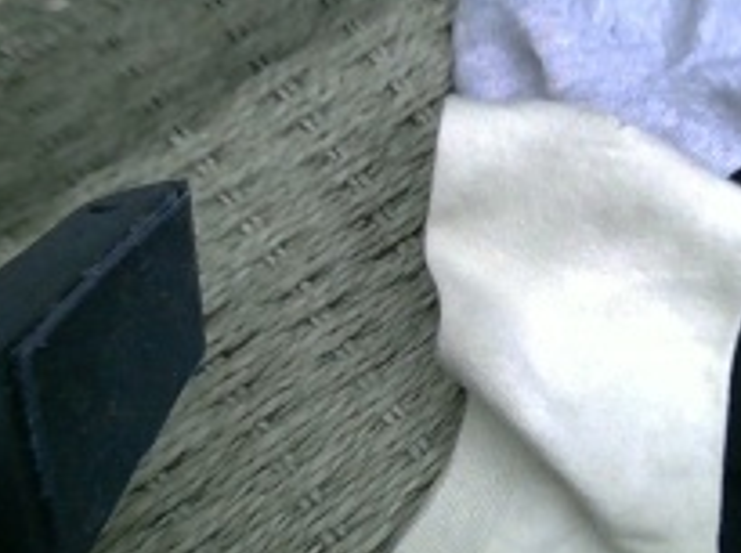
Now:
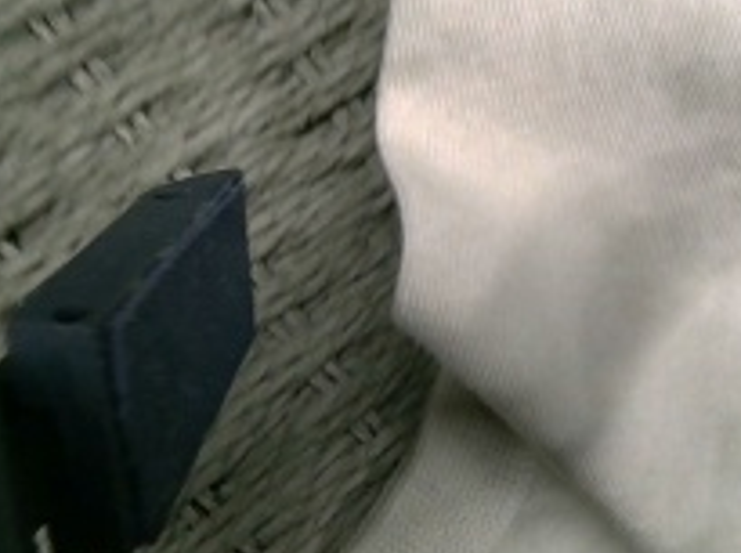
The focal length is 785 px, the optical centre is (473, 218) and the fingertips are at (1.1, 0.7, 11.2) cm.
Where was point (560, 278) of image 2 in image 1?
[539, 338]
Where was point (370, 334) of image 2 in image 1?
[421, 386]
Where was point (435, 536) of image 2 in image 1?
[465, 518]
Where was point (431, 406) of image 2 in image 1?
[462, 430]
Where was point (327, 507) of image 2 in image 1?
[393, 503]
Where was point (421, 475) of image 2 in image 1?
[455, 475]
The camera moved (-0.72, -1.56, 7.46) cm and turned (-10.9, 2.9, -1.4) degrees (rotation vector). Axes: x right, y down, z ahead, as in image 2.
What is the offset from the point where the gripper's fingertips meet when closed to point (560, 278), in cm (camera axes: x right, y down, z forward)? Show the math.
In image 1: (539, 338)
Lens distortion: small
Corrected for the turn = (539, 338) rotated by (10.9, -2.9, 1.4) degrees = (497, 189)
Disparity in y = 189 - 278 = -89 px
Pixels from centre = 189 - 218 = -29 px
Depth = (focal length * move down - pixels from centre * move ahead) / disparity = (785 * (-1.56) - (-29) * 7.46) / (-89) = (-1224.6 - (-216.34)) / (-89) = -1008.26 / (-89) = 11.3 cm
Right of the camera = (x - centre x) * depth / focal length = (560 - 473) * 11.3 / 785 = 1.3 cm
Down from the camera = (y - centre y) * depth / focal length = (278 - 218) * 11.3 / 785 = 0.9 cm
From the fingertips = (right, down, depth) - fingertips = (1.3, 0.9, 11.3) - (1.1, 0.7, 11.2) = (0.2, 0.2, 0.1) cm
Between the fingers? yes
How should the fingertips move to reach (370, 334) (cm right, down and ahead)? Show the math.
In image 1: (421, 386)
Lens distortion: small
Corrected for the turn = (421, 386) rotated by (10.9, -2.9, 1.4) degrees = (380, 233)
Disparity in y = 233 - 334 = -101 px
Pixels from centre = 233 - 218 = 15 px
Depth = (focal length * move down - pixels from centre * move ahead) / disparity = (785 * (-1.56) - 15 * 7.46) / (-101) = (-1224.6 - 111.9) / (-101) = -1336.5 / (-101) = 13.2 cm
Right of the camera = (x - centre x) * depth / focal length = (370 - 473) * 13.2 / 785 = -1.7 cm
Down from the camera = (y - centre y) * depth / focal length = (334 - 218) * 13.2 / 785 = 2.0 cm
From the fingertips = (right, down, depth) - fingertips = (-1.7, 2.0, 13.2) - (1.1, 0.7, 11.2) = (-2.8, 1.3, 2.0) cm
Between the fingers? no
